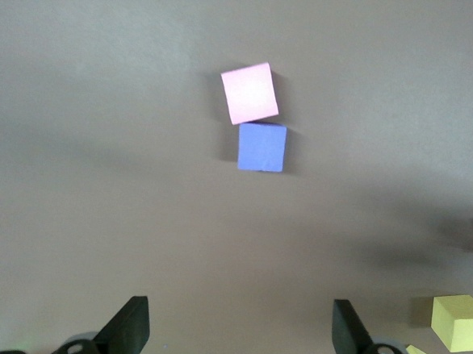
According to the wrist camera, the pink block near (248, 85) sits relative to the claw's center line at 7.1 in up.
